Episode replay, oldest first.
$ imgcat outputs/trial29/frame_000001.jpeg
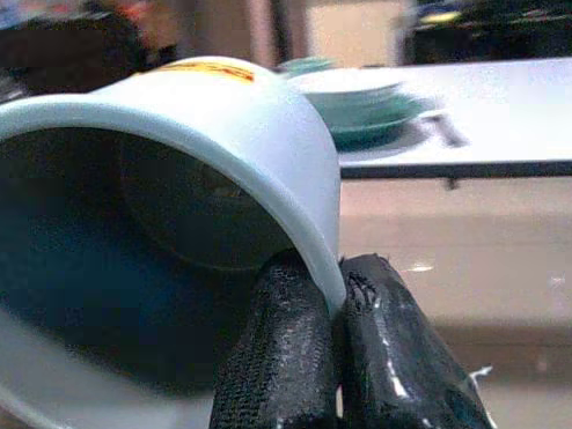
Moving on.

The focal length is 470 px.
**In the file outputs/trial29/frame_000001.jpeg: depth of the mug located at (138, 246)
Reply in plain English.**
Measured from the camera, the mug located at (138, 246) is 14.2 cm away.

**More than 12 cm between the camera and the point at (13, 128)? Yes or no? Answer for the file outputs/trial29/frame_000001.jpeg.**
No

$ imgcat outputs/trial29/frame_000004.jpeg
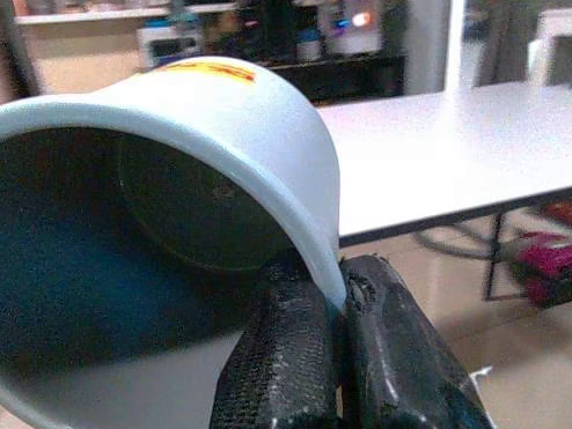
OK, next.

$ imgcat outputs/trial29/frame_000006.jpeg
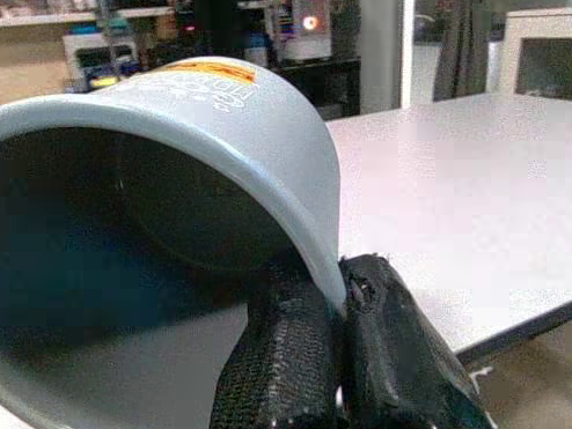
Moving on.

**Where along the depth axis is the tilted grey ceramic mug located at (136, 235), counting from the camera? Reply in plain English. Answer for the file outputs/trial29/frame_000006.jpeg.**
The camera sees the tilted grey ceramic mug located at (136, 235) at a depth of 14.4 cm.

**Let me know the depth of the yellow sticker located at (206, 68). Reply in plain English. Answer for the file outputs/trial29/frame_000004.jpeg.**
The yellow sticker located at (206, 68) sits 10.1 cm from the camera.

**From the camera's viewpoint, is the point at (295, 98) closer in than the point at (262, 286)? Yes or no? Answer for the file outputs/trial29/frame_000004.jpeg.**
No

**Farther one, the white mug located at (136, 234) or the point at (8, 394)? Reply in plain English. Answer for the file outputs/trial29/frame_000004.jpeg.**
Of the white mug located at (136, 234) and the point at (8, 394), the more remote from the camera is the white mug located at (136, 234).

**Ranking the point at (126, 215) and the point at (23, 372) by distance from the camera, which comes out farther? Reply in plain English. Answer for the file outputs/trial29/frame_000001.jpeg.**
Of the point at (126, 215) and the point at (23, 372), the one farther from the camera is the point at (126, 215).

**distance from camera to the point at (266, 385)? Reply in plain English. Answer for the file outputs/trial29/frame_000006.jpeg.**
The estimated depth of the point at (266, 385) from the camera is 5.9 cm.

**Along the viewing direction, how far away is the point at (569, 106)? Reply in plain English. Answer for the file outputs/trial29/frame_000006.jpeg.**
From the look of it, the point at (569, 106) is 90.2 cm from the camera.

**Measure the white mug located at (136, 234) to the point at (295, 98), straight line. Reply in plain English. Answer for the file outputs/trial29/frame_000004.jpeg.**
Measured in 3D, the distance from the white mug located at (136, 234) to the point at (295, 98) is 6.2 cm.

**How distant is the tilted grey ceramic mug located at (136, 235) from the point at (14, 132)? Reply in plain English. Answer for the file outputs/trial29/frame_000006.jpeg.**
The actual distance between the point at (14, 132) and the tilted grey ceramic mug located at (136, 235) is close to 7.6 cm.

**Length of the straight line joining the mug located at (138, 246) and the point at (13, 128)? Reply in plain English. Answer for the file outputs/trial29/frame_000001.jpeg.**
Measured point to point, the mug located at (138, 246) and the point at (13, 128) are 7.3 cm apart.

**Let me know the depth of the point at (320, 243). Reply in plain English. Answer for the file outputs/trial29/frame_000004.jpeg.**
The camera is separated from the point at (320, 243) by 7.4 cm.

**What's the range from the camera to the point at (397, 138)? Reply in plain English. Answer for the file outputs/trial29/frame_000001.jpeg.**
The camera depth at the point at (397, 138) is 60.5 cm.

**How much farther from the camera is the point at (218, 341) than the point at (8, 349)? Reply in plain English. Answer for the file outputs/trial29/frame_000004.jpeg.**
Relative to the camera, the point at (218, 341) is deeper than the point at (8, 349) by 3.7 cm.

